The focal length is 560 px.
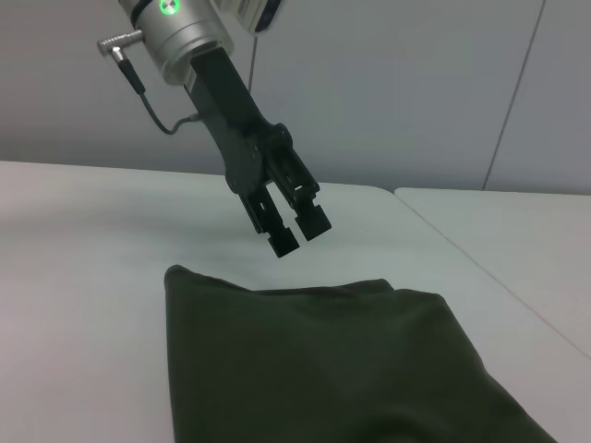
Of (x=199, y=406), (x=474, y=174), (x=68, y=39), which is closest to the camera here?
(x=199, y=406)

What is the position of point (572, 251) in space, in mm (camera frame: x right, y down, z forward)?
(344, 36, 714)

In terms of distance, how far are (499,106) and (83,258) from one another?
652 millimetres

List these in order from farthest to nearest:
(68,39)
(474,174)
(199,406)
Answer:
(474,174)
(68,39)
(199,406)

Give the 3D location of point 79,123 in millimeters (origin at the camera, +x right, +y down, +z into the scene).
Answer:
(-279, -126, 713)

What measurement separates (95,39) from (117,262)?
326mm

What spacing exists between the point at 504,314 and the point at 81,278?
379mm

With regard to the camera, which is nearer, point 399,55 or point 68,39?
point 68,39

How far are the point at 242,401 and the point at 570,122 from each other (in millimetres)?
775

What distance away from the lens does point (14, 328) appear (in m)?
0.388

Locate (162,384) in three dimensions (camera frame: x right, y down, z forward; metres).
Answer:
(-0.090, 0.105, 0.365)

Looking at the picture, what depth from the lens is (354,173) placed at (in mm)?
854

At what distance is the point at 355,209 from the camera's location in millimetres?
720

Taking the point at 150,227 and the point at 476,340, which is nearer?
the point at 476,340

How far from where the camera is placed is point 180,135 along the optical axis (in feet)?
2.502

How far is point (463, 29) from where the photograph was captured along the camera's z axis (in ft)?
2.612

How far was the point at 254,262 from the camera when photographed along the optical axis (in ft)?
1.769

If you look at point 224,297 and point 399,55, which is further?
point 399,55

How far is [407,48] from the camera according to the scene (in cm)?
78.9

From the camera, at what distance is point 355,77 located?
2.591 ft

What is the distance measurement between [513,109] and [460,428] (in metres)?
0.637

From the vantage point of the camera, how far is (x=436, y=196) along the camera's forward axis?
0.833 meters

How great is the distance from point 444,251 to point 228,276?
0.890ft
